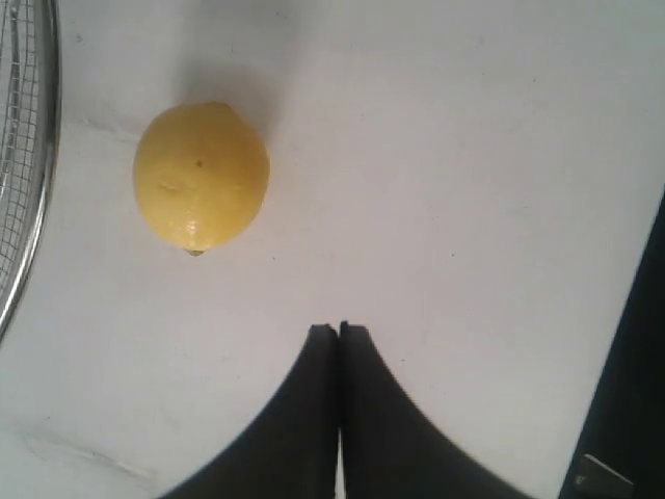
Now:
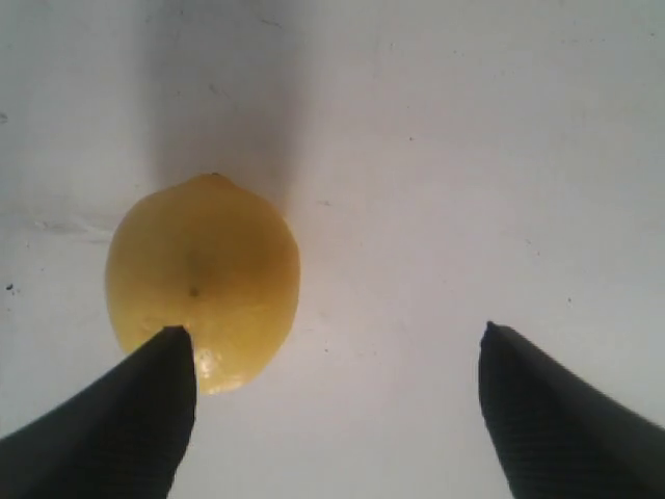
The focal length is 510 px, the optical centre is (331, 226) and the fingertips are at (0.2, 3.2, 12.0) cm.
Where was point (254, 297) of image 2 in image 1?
[236, 180]
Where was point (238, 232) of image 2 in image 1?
[234, 135]
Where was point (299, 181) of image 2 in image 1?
[279, 127]
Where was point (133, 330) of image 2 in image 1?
[152, 183]
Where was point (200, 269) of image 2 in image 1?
[204, 151]
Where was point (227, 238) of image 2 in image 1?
[226, 137]
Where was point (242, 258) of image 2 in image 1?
[233, 152]
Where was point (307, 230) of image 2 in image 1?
[278, 165]
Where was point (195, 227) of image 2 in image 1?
[207, 125]
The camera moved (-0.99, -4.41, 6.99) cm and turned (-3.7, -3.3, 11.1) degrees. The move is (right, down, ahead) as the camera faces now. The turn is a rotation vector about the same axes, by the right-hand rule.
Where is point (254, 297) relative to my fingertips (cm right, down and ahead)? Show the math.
Same point in image 1: (236, 180)
Lens distortion: small
Corrected for the turn = (236, 180) rotated by (3.7, 3.3, -11.1) degrees = (255, 164)
Disparity in y = 164 - 297 = -133 px
Pixels from centre = 164 - 226 = -62 px
Depth = (focal length * move down - pixels from centre * move ahead) / disparity = (510 * (-4.41) - (-62) * 6.99) / (-133) = (-2249.1 - (-433.38)) / (-133) = -1815.72 / (-133) = 13.7 cm
Right of the camera = (x - centre x) * depth / focal length = (254 - 331) * 13.7 / 510 = -2.1 cm
Down from the camera = (y - centre y) * depth / focal length = (297 - 226) * 13.7 / 510 = 1.9 cm
Offset = (right, down, depth) - fingertips = (-2.1, 1.9, 13.7) - (0.2, 3.2, 12.0) = (-2.3, -1.3, 1.7) cm
Between the fingers? no
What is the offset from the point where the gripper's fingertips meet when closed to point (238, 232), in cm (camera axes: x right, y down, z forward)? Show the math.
Same point in image 1: (234, 135)
Lens distortion: small
Corrected for the turn = (234, 135) rotated by (3.7, 3.3, -11.1) degrees = (244, 120)
Disparity in y = 120 - 232 = -112 px
Pixels from centre = 120 - 226 = -106 px
Depth = (focal length * move down - pixels from centre * move ahead) / disparity = (510 * (-4.41) - (-106) * 6.99) / (-112) = (-2249.1 - (-740.94)) / (-112) = -1508.16 / (-112) = 13.5 cm
Right of the camera = (x - centre x) * depth / focal length = (238 - 331) * 13.5 / 510 = -2.5 cm
Down from the camera = (y - centre y) * depth / focal length = (232 - 226) * 13.5 / 510 = 0.2 cm
Offset = (right, down, depth) - fingertips = (-2.5, 0.2, 13.5) - (0.2, 3.2, 12.0) = (-2.7, -3.0, 1.5) cm
Between the fingers? no
